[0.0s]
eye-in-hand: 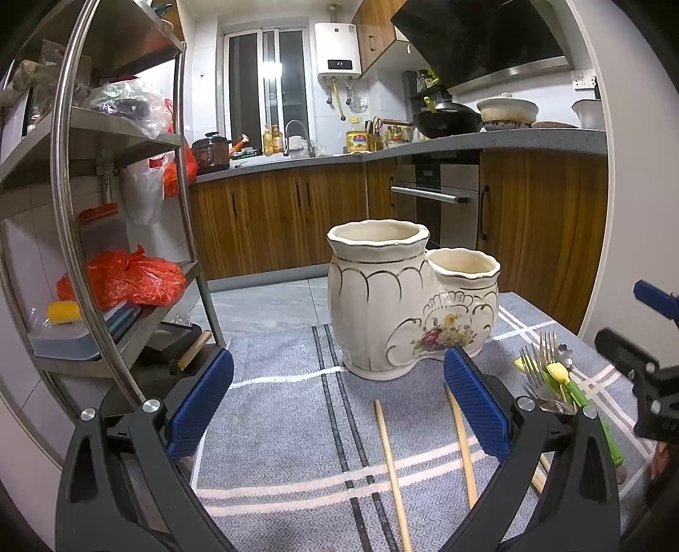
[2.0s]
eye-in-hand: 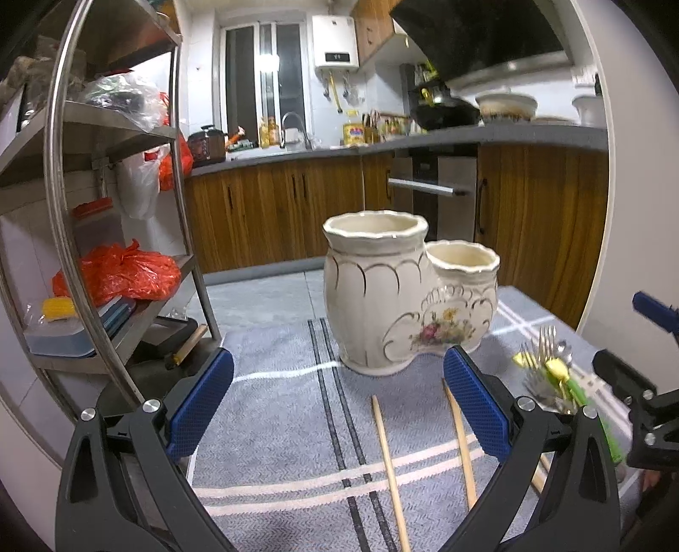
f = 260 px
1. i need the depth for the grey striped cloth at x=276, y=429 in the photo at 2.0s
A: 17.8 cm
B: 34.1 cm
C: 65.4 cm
A: 17.8 cm
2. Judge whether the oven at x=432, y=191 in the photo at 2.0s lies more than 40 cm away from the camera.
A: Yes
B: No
A: Yes
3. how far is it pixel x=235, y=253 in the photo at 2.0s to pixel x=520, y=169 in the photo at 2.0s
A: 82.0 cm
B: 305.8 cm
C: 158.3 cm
C: 158.3 cm
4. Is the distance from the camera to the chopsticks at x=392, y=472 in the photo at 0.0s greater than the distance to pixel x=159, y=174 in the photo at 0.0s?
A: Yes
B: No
B: No
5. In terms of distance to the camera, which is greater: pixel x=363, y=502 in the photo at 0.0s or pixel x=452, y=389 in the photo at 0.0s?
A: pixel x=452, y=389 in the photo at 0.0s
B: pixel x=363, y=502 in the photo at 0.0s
B: pixel x=363, y=502 in the photo at 0.0s
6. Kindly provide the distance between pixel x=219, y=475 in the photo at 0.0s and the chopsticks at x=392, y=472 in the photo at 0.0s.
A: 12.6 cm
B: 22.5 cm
A: 12.6 cm
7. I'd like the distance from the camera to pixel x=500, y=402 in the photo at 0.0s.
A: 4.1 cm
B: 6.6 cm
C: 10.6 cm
B: 6.6 cm
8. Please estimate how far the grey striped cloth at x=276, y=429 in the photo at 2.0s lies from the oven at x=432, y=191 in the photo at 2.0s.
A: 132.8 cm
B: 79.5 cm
B: 79.5 cm
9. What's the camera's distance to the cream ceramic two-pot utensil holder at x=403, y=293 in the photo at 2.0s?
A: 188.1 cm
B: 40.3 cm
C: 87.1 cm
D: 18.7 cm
D: 18.7 cm
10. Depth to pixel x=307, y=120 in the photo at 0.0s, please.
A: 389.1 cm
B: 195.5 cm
B: 195.5 cm
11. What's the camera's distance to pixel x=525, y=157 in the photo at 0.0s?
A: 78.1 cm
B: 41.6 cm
B: 41.6 cm
